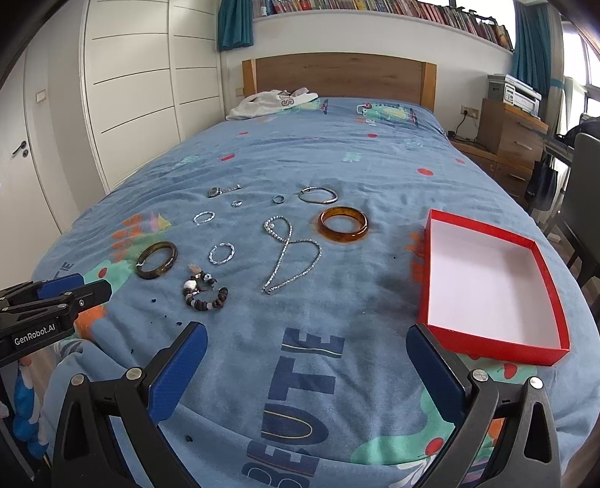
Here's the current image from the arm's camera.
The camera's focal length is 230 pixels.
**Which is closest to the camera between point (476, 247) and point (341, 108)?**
point (476, 247)

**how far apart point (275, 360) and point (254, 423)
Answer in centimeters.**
6.5 cm

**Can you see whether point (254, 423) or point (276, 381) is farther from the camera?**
point (276, 381)

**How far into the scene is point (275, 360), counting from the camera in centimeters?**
19.8 cm

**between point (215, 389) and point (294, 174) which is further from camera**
point (294, 174)

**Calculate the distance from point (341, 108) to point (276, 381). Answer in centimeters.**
149.7 cm

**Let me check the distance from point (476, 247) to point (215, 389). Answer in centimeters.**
39.1 cm

